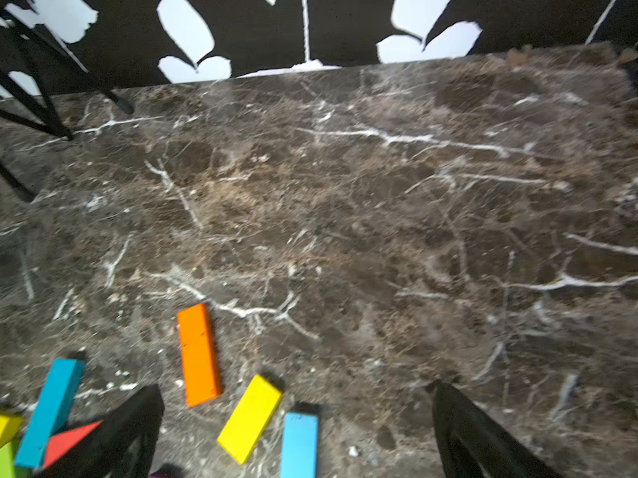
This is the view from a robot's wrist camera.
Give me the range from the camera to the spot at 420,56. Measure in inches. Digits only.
17.5
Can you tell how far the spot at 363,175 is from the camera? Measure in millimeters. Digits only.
350
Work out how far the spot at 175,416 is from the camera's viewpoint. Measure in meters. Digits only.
0.247
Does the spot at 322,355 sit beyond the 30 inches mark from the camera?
nope
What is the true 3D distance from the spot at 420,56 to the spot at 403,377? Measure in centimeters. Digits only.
43.6
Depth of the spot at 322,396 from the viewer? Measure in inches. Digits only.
9.8
